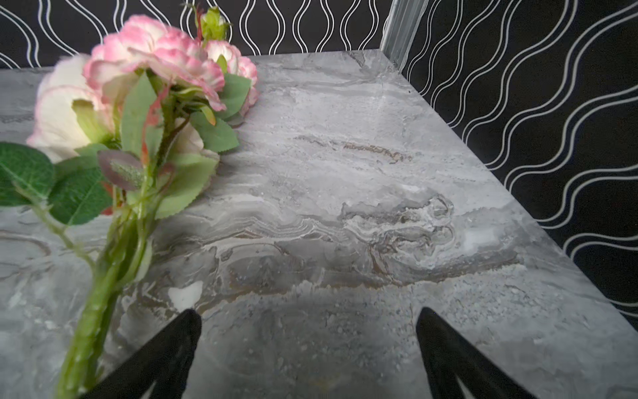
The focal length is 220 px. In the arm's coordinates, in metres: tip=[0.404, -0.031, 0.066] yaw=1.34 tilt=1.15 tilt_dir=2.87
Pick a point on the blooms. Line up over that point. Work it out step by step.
Blooms: pixel (148, 48)
Where the gripper would land: (304, 343)
Error right in the image: about -0.102 m
Error up in the image: about 0.127 m
Image right, in the arm's axes = (cos(yaw), sin(yaw)) = (cos(1.34), sin(1.34)) = (0.229, 0.973)
Image up, in the arm's axes = (-sin(yaw), cos(yaw)) = (-0.973, 0.229)
Move = error right * image right + error up * image up = -0.102 * (0.229, 0.973) + 0.127 * (-0.973, 0.229) = (-0.147, -0.070) m
New position = tip + move = (0.404, -0.031) + (-0.147, -0.070) = (0.257, -0.101) m
Length of the move = sqrt((-0.147)^2 + (-0.070)^2) = 0.163 m
Lined up before moving (within 0.02 m)? 0.163 >= 0.02, so no
